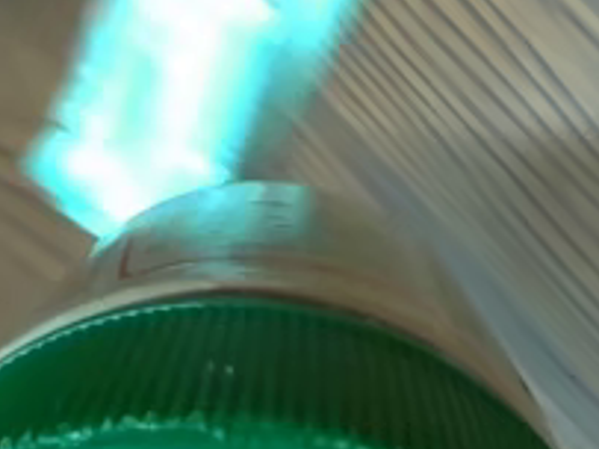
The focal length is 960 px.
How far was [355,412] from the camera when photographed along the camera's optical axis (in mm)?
66

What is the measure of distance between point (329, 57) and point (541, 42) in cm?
6.4

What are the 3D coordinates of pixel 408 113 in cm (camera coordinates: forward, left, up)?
(28.3, -3.1, 3.3)

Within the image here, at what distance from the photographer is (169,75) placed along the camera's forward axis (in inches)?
11.39

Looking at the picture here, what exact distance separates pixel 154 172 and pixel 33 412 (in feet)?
0.75

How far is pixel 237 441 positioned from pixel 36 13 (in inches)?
12.30

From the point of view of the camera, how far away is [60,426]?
0.06 m

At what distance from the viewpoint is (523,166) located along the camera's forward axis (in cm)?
27.0

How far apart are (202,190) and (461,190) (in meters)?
0.07

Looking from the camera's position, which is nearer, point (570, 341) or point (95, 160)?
point (570, 341)

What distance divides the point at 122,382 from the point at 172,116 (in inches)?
8.97

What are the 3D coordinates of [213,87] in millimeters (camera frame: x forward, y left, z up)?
(282, 26, 41)

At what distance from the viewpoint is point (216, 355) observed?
71mm

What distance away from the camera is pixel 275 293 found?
0.278 ft

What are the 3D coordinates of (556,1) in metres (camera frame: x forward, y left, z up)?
(0.261, -0.069, 0.060)

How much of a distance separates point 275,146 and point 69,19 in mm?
96

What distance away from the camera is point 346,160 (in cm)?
29.3

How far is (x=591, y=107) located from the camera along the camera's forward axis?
0.26m

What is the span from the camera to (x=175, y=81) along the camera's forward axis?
0.946ft
